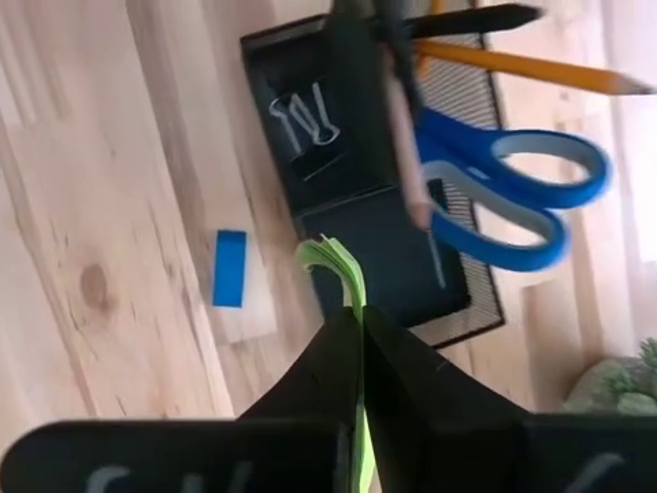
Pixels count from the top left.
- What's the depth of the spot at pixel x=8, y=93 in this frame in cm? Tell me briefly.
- 25.4 cm or so.
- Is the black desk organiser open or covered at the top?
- The black desk organiser is open at the top.
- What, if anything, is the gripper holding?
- A thin, bright green, paper-like item
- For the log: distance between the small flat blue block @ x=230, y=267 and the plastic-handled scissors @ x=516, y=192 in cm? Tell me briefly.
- Around 18.3 cm, point to point.
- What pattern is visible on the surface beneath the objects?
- Light wood grain with knots
